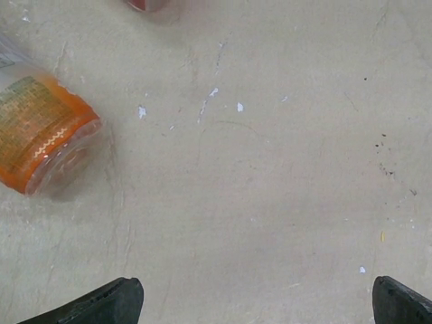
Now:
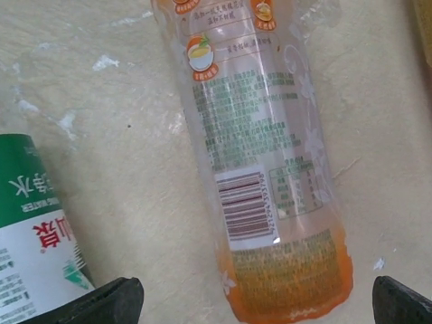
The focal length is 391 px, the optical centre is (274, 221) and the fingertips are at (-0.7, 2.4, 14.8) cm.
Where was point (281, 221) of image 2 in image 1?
out of view
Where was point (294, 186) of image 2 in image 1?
out of view
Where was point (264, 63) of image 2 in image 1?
out of view
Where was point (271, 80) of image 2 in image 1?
out of view
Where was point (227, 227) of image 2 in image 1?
out of view
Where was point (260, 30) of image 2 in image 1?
out of view
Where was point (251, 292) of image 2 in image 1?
[1, 153]
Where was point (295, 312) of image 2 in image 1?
[42, 146]
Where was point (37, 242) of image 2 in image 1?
out of view
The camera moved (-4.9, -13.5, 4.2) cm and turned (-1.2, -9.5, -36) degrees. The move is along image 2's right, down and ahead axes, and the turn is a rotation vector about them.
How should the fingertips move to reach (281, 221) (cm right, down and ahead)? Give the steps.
Same point in image 1: out of view, so can't triangulate
Depth ≈ 16.4 cm
Right of the camera = (x − centre x) × depth / focal length = (281 − 274) × 16.4 / 391 = 0.3 cm
Down from the camera = (y − centre y) × depth / focal length = (221 − 221) × 16.4 / 391 = 0.0 cm
From the fingertips = (right, down, depth) − fingertips = (0.3, 0.0, 16.4) − (-0.7, 2.4, 14.8) = (1.0, -2.4, 1.6) cm
Would the fingertips close on that exact spot? no
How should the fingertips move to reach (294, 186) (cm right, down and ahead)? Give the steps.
Same point in image 1: out of view, so can't triangulate
Depth ≈ 16.3 cm
Right of the camera = (x − centre x) × depth / focal length = (294 − 274) × 16.3 / 391 = 0.8 cm
Down from the camera = (y − centre y) × depth / focal length = (186 − 221) × 16.3 / 391 = -1.5 cm
From the fingertips = (right, down, depth) − fingertips = (0.8, -1.5, 16.3) − (-0.7, 2.4, 14.8) = (1.5, -3.9, 1.5) cm
Would the fingertips close on that exact spot? no
